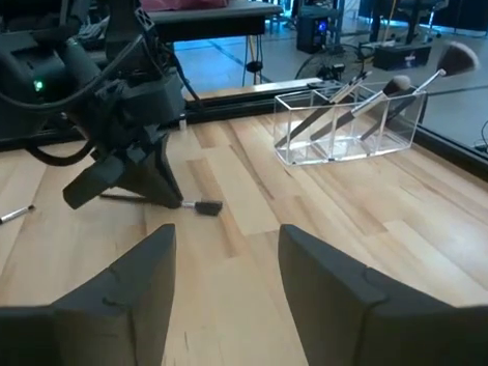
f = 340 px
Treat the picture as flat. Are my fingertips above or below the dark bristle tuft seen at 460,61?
below
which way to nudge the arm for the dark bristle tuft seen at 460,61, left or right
right
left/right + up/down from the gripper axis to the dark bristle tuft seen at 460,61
right: 287 millimetres; up: 50 millimetres
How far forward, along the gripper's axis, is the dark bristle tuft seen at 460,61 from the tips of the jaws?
305 millimetres
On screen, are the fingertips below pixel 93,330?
no
